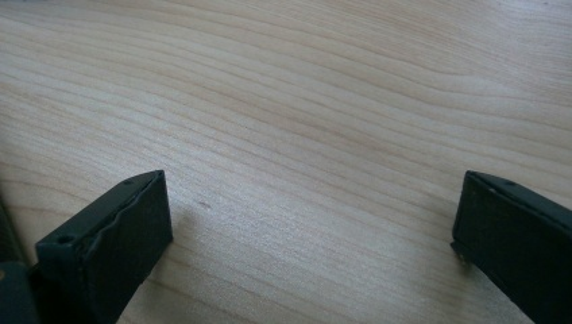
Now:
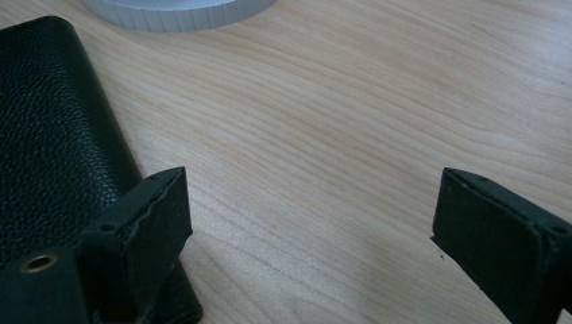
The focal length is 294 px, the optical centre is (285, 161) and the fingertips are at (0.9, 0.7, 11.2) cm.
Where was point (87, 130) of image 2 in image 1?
out of view
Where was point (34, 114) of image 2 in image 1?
out of view
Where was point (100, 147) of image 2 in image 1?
out of view
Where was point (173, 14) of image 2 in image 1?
out of view
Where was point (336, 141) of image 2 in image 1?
[266, 112]
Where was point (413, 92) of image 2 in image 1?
[363, 38]
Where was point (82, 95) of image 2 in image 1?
out of view
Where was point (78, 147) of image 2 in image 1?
out of view
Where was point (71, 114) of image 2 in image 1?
out of view
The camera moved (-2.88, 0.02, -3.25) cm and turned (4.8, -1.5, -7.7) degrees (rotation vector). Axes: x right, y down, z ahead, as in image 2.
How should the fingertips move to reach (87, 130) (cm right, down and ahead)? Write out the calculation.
Same point in image 1: out of view, so can't triangulate
Estimated depth: about 12.7 cm
Right of the camera: about -8.7 cm
Down from the camera: about -1.4 cm
From the fingertips = (right, down, depth) - fingertips = (-8.7, -1.4, 12.7) - (0.9, 0.7, 11.2) = (-9.6, -2.1, 1.5) cm
Would the fingertips close on that exact spot? no
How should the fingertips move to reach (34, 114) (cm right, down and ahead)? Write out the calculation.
Same point in image 1: out of view, so can't triangulate
Estimated depth: about 13.0 cm
Right of the camera = (x - centre x) * depth / focal length = (34 - 285) * 13.0 / 294 = -11.1 cm
Down from the camera = (y - centre y) * depth / focal length = (114 - 161) * 13.0 / 294 = -2.1 cm
From the fingertips = (right, down, depth) - fingertips = (-11.1, -2.1, 13.0) - (0.9, 0.7, 11.2) = (-12.0, -2.8, 1.8) cm
Would the fingertips close on that exact spot? no
